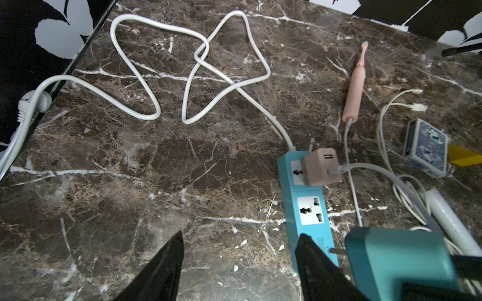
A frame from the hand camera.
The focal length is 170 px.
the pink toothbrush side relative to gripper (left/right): Right
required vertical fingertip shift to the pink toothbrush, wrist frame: 2.9 cm up
